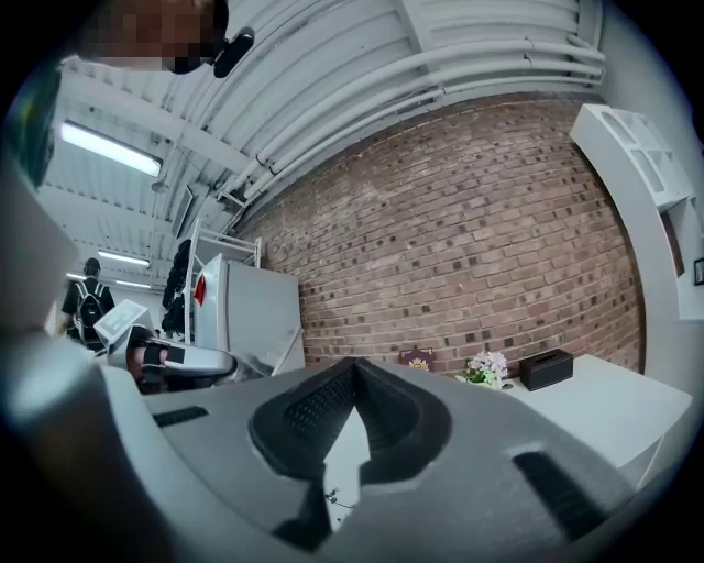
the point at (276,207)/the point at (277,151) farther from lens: point at (276,207)
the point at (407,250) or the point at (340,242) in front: point at (407,250)
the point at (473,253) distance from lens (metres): 0.7
